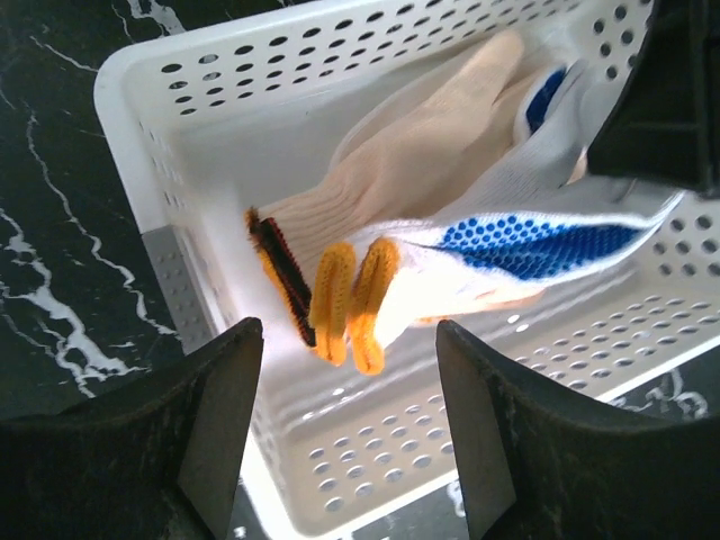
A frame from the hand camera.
The TCP must translate sideways to align with the basket located at (226, 117), by 6.8cm left.
Along the tool axis, the basket located at (226, 117) sits beyond the tool tip by 13.6cm.
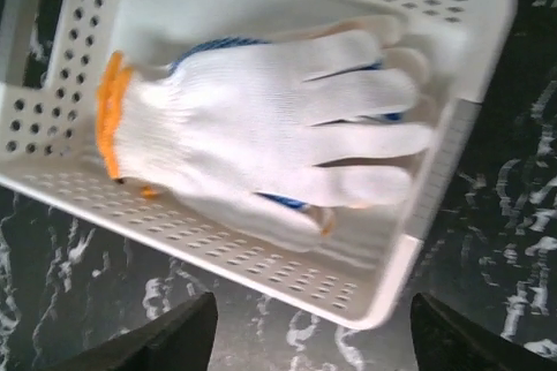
The TCP must translate sideways to align with the basket located at (150, 9), by 13.3cm left.
Along the tool axis, the glove located at (234, 127) sits beyond the tool tip by 16.8cm.
